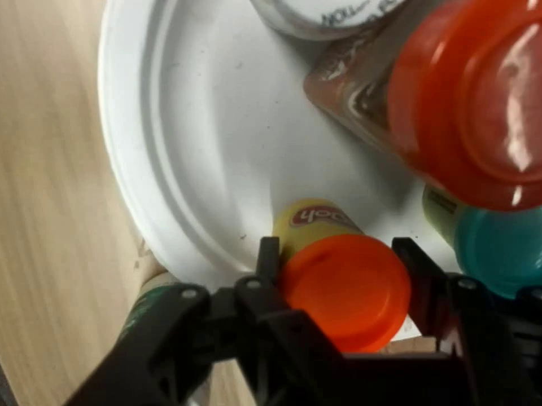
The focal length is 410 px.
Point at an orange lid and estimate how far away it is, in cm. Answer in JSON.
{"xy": [343, 278], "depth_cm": 14.1}
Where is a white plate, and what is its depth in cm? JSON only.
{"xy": [226, 148], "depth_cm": 18.2}
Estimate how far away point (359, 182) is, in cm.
19.1
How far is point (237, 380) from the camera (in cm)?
22.5
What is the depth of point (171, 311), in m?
0.109
